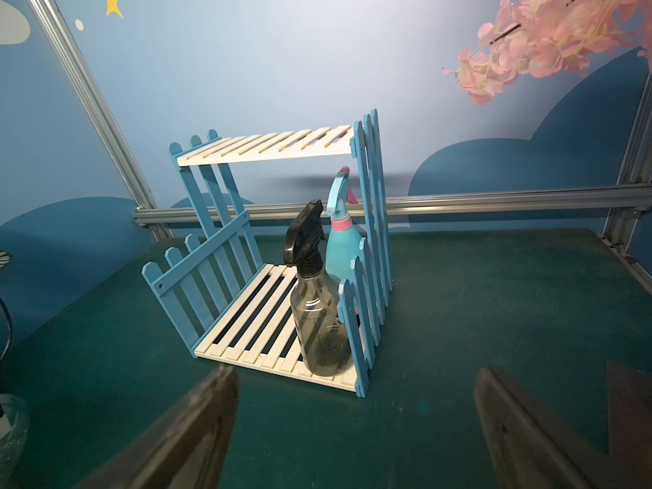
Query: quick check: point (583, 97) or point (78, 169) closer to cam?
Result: point (583, 97)
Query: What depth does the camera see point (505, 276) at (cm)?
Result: approximately 47.6 centimetres
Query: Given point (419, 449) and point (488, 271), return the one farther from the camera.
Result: point (488, 271)
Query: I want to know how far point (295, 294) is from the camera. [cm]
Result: approximately 36.3 centimetres
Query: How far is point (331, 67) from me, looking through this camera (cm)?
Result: approximately 54.6 centimetres
